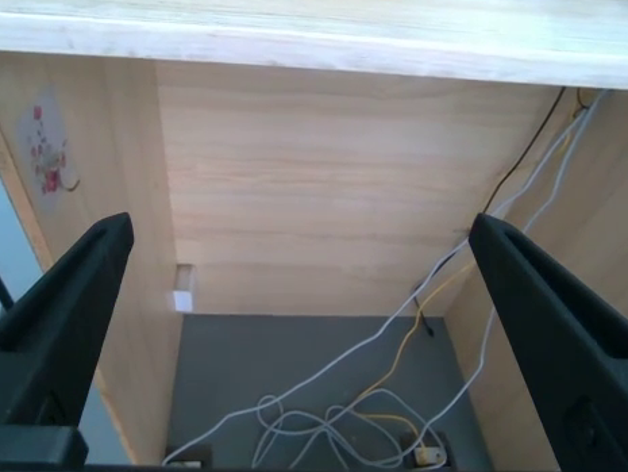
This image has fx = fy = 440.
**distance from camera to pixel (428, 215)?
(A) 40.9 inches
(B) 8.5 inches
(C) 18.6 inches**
A

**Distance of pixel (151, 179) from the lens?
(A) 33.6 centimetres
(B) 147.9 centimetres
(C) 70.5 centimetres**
C

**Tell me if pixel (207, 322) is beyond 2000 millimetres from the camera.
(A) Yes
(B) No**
B

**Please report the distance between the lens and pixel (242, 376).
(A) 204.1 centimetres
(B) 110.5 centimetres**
B

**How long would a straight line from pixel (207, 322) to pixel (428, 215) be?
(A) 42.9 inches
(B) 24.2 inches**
B

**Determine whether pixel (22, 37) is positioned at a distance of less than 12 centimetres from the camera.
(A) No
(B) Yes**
A

